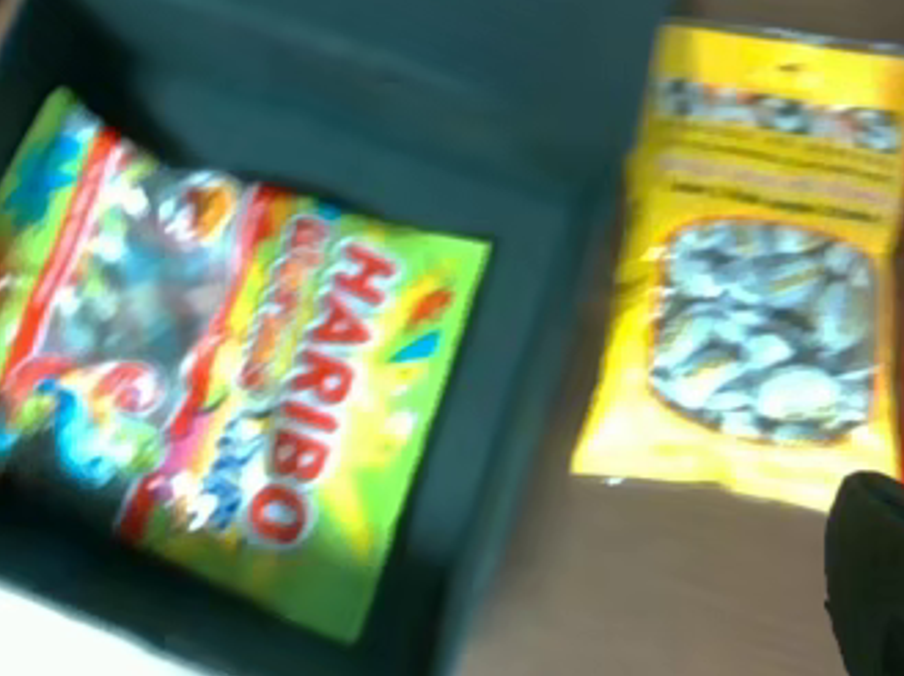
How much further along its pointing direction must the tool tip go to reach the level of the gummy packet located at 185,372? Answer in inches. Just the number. 7.3
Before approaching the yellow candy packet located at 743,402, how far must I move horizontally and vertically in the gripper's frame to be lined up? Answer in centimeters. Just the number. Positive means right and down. [12.5, 11.2]
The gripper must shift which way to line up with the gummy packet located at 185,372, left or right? left
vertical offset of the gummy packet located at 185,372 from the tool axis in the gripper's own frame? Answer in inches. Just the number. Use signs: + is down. 4.1
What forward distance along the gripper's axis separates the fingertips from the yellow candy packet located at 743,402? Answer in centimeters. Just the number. 18.1
